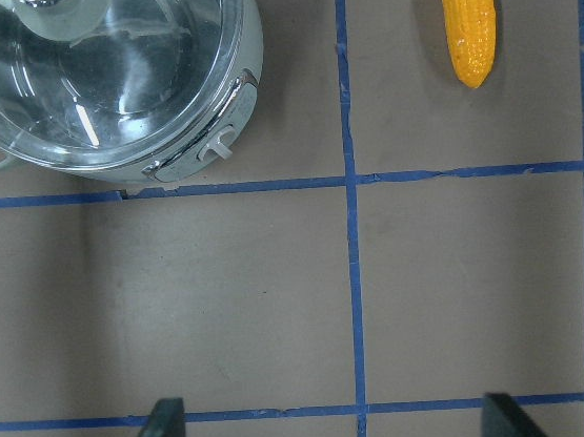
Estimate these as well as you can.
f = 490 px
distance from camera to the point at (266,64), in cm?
~48.9 cm.
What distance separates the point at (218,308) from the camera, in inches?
~19.8 in.
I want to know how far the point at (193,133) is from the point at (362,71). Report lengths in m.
~0.204 m.
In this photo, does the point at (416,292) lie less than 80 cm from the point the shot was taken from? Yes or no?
Yes.
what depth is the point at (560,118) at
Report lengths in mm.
~482 mm.
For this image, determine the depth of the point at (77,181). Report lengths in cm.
~50.1 cm.
